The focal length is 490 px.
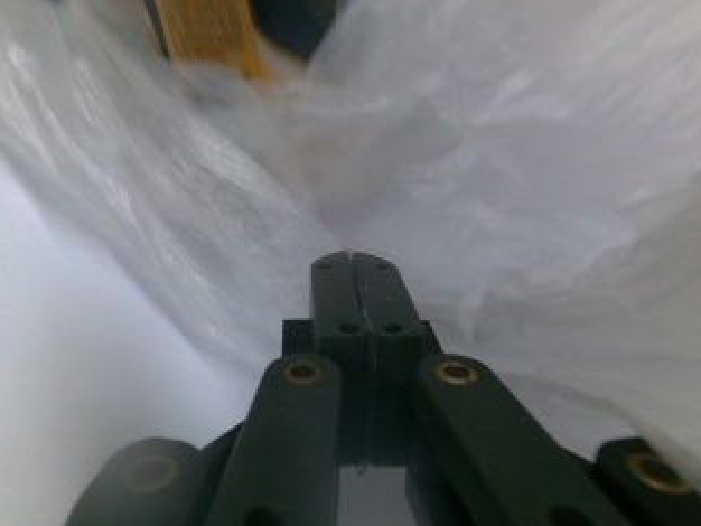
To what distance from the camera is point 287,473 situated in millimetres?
51

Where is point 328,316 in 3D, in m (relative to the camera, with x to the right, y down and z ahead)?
(-0.004, 0.009, 0.082)

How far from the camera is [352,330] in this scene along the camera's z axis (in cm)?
8.0

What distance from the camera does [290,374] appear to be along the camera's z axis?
6.9 cm

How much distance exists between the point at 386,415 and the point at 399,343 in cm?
1.2

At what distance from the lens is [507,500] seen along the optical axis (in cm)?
5.0

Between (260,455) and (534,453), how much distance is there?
0.100 feet

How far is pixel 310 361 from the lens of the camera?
7.1 centimetres

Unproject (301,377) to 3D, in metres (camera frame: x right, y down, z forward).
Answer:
(-0.007, 0.017, 0.071)

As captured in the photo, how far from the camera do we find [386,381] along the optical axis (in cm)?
7.7

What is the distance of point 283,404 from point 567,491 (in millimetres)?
33

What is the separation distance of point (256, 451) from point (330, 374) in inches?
0.68

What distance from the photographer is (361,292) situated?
3.59 inches

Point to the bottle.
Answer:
[207, 30]

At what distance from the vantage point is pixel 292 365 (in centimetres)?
7.1
